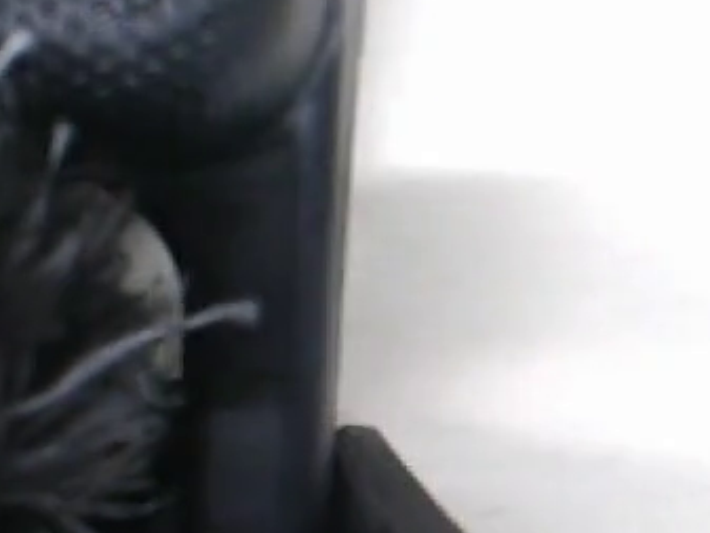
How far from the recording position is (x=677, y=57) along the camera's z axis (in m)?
0.13

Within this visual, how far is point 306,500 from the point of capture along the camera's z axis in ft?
0.32

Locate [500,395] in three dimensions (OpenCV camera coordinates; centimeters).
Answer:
(1.8, 1.6, 13.2)

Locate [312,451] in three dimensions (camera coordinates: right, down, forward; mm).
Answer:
(-4, 17, 98)

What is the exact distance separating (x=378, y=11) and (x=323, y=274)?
4.8 cm

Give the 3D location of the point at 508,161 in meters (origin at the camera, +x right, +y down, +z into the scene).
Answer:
(0.019, -0.013, 0.131)

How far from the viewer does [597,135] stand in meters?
0.13

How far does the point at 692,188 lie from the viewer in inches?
5.10

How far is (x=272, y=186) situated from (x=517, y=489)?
5.9 centimetres

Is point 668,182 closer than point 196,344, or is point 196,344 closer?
point 196,344

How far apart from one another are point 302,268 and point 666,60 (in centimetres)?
5.9

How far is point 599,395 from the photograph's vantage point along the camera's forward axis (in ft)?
0.43

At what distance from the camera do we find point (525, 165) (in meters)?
0.13

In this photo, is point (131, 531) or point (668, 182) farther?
point (668, 182)

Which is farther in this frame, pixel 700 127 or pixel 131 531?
pixel 700 127

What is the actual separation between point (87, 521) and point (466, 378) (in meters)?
0.06

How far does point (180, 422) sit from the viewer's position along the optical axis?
0.10 metres

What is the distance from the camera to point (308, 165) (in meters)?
0.09

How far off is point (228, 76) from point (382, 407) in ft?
0.21

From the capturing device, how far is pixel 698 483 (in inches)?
5.15

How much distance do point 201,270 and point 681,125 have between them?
2.58 inches
